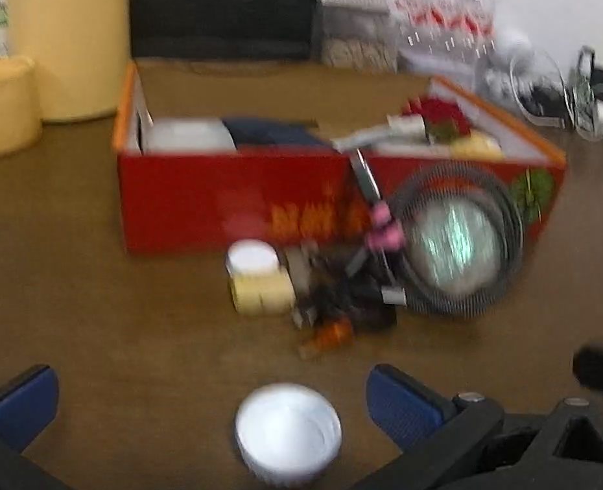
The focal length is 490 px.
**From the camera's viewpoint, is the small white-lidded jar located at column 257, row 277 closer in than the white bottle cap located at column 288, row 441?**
no

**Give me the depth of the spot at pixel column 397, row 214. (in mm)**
272 mm from the camera.

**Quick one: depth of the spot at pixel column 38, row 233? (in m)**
Roughly 0.29 m from the viewpoint.

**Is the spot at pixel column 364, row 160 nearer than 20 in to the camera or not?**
yes

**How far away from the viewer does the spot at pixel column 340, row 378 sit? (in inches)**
9 in from the camera.

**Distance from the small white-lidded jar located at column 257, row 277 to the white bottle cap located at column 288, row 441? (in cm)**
approx 11 cm

